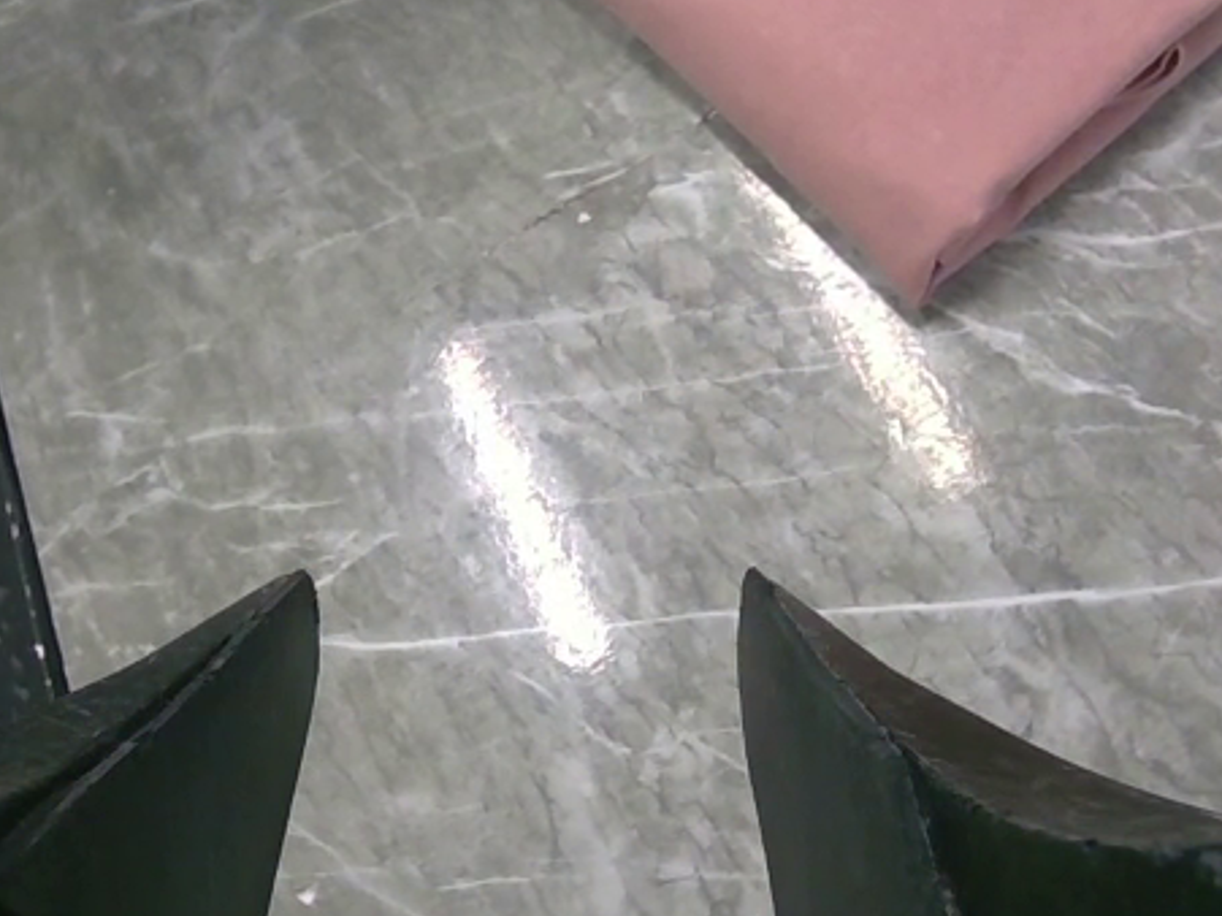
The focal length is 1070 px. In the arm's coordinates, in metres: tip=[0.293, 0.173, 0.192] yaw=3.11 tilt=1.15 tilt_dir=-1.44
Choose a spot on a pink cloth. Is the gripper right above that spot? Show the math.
Pink cloth: at (928, 14)
Where the gripper would land: (757, 674)
Gap right in the picture: about 0.064 m
Gap up in the picture: about 0.189 m
Picture right, in the arm's axes = (cos(yaw), sin(yaw)) = (cos(3.11), sin(3.11)) = (-1.000, 0.032)
Picture up, in the arm's axes = (-sin(yaw), cos(yaw)) = (-0.032, -1.000)
Move = gap right * picture right + gap up * picture up = 0.064 * (-1.000, 0.032) + 0.189 * (-0.032, -1.000) = (-0.070, -0.187) m
Target = tip + move = (0.293, 0.173) + (-0.070, -0.187) = (0.223, -0.014) m
Length of the move = sqrt((-0.070)^2 + (-0.187)^2) = 0.200 m
Lined up (within 0.02 m)? 0.200 >= 0.02, so no
